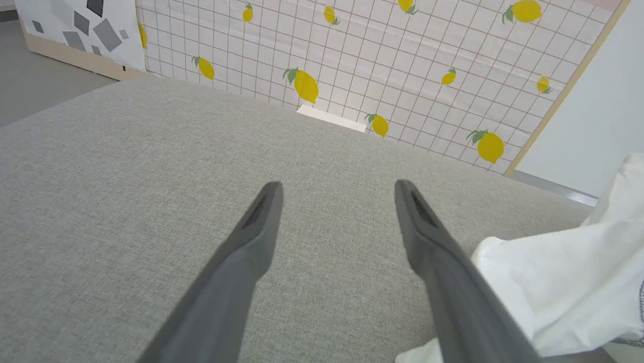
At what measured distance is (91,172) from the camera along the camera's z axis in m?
0.23

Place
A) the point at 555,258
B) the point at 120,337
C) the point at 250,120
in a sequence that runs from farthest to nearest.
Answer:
the point at 250,120 > the point at 555,258 > the point at 120,337

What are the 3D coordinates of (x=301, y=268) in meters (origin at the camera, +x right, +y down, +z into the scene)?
(-0.014, 0.059, 0.197)

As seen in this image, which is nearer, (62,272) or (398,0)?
(62,272)

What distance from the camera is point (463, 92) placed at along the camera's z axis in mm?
771

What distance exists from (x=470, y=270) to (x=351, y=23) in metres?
0.81

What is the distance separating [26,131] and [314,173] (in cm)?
27.2

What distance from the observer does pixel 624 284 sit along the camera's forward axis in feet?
0.54

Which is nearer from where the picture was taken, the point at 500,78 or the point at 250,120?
the point at 250,120

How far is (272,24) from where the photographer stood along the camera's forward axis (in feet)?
2.61

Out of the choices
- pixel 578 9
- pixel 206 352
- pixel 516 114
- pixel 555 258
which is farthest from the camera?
pixel 516 114

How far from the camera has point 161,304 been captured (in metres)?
0.16

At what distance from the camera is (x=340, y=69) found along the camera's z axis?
821 mm

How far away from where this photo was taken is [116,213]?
20.4 centimetres

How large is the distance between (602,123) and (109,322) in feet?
4.20

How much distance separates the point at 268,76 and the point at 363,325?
845 mm

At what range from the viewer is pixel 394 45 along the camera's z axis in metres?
0.75

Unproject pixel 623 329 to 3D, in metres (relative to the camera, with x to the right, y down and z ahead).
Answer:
(0.180, 0.089, 0.159)

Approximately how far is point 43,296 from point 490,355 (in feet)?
0.70

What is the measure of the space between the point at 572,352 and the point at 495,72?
2.432ft

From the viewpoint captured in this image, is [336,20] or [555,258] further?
[336,20]

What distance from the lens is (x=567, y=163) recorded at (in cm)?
97.7

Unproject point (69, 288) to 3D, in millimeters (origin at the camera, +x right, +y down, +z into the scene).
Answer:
(-142, 60, 161)
